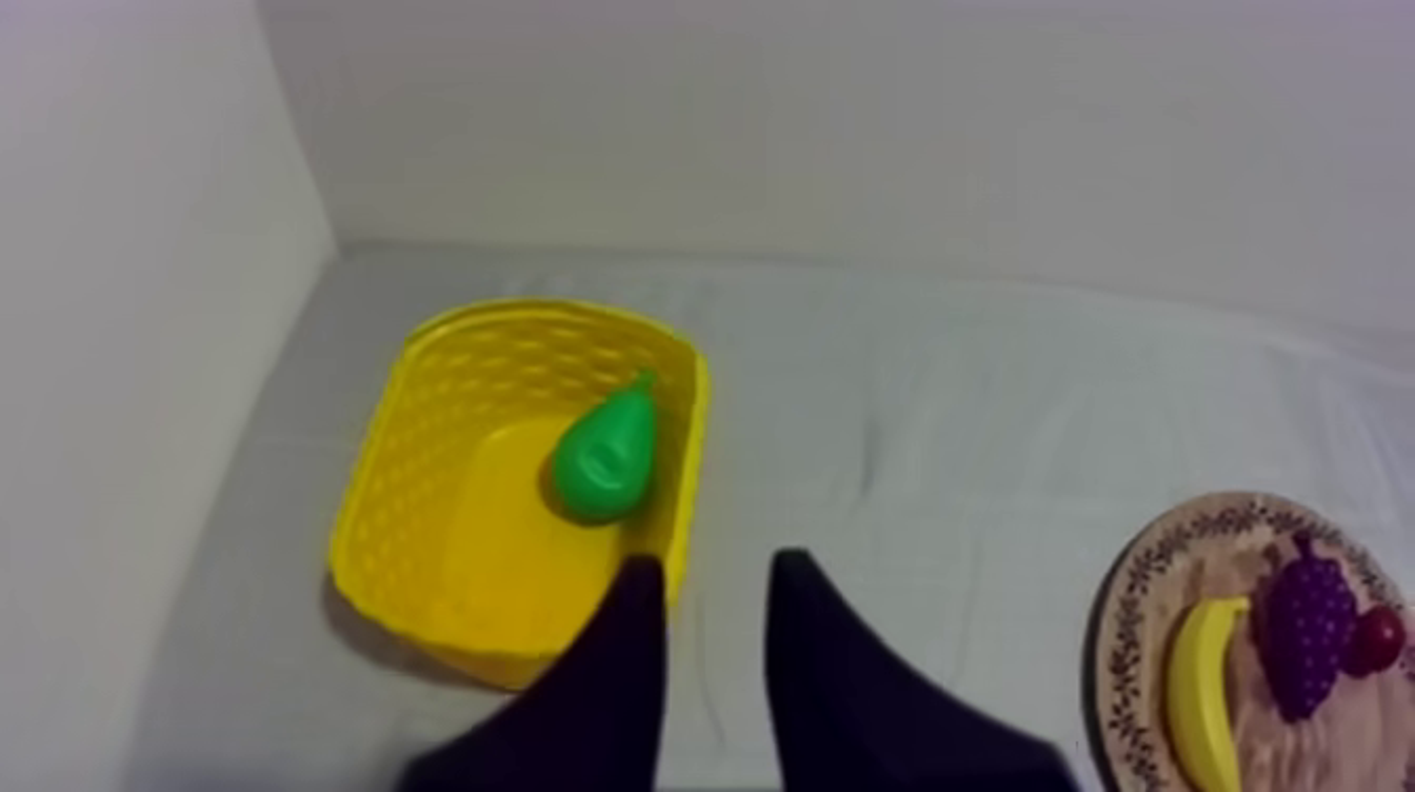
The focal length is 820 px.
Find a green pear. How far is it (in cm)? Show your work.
Pixel: (605, 453)
Opposite edges: (603, 401), (603, 523)
Apparent span = 523 − 401 = 122 px
Real span ≈ 8.0 cm
Distance = focal length × real span ÷ apparent span = 820 × 8.0 ÷ 122 = 53.8 cm
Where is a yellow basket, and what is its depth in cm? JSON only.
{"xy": [422, 470], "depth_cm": 51.1}
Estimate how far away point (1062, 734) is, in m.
0.453
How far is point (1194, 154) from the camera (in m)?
0.560
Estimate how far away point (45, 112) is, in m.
0.335
